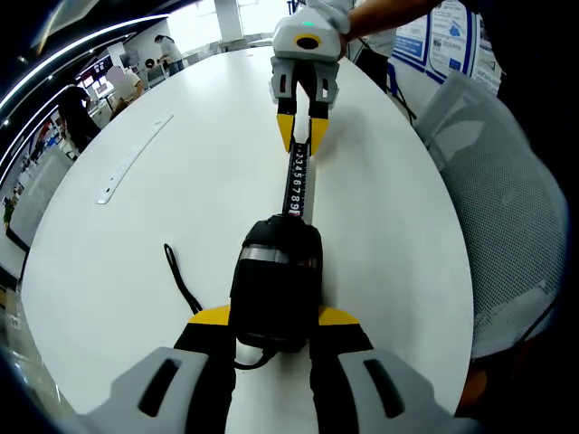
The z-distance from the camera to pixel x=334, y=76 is 7.2 in.
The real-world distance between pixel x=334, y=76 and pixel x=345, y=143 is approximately 4.5 in.
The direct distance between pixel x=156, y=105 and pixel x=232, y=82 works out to 14.7 in.
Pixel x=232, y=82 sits 21.3 in from the camera.
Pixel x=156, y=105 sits 23.3 in from the camera.
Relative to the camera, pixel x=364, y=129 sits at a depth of 11.6 in.
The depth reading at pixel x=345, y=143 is 10.8 in.
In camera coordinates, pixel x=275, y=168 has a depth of 10.1 in.
